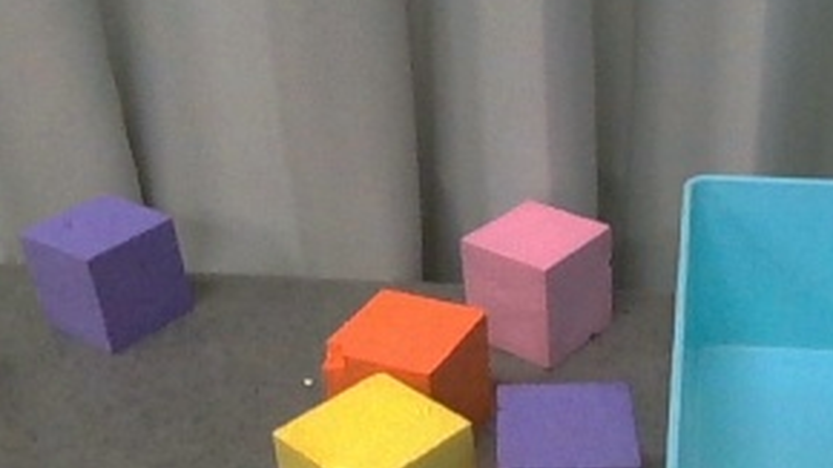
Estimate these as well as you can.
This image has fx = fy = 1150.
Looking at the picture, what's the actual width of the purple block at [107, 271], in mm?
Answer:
about 84 millimeters
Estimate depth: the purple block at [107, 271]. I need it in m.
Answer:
about 0.627 meters
